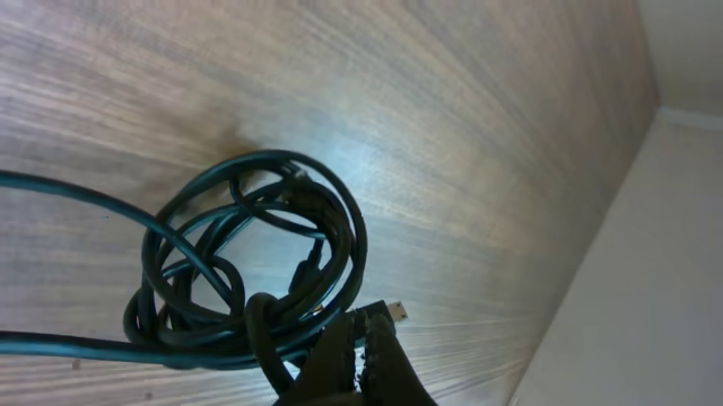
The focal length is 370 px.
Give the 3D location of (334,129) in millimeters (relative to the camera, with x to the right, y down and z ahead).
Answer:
(-20, -54, 264)

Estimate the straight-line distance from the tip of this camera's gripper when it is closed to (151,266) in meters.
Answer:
0.12

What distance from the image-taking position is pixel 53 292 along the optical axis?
0.19 metres

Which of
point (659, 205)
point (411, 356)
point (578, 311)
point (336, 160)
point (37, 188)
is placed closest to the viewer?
point (37, 188)

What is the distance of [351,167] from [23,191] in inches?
7.56

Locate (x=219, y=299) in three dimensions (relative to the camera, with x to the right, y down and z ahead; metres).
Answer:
(-0.098, 0.065, 0.250)

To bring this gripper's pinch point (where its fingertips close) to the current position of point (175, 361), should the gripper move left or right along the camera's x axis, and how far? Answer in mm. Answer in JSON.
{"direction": "left", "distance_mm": 74}

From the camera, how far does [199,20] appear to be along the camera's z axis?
188 mm

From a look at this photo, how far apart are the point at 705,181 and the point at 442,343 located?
61.8 cm

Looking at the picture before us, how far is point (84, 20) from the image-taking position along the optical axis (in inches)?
6.30

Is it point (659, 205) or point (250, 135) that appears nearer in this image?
point (250, 135)

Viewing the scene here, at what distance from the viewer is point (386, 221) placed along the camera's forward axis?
337 millimetres

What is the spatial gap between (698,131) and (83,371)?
988mm

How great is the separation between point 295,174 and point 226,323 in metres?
0.10

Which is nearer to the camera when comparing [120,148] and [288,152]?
[120,148]

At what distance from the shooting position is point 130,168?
192 mm

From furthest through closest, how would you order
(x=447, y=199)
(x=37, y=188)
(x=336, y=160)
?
(x=447, y=199) > (x=336, y=160) > (x=37, y=188)

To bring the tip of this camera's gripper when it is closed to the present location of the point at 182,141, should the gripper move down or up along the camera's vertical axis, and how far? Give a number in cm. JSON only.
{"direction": "up", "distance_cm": 6.9}

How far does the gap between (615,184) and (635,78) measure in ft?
0.75

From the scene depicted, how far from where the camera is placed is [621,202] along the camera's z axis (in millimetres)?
776

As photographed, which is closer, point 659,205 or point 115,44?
point 115,44

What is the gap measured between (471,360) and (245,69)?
56.6 centimetres

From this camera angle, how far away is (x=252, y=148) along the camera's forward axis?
0.756ft

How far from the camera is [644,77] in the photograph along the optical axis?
636 millimetres

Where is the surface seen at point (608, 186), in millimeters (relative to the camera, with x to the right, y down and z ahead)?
(491, -35, 726)

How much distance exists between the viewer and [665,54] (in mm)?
601

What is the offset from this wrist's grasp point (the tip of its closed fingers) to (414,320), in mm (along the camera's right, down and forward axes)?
(62, 104, 338)
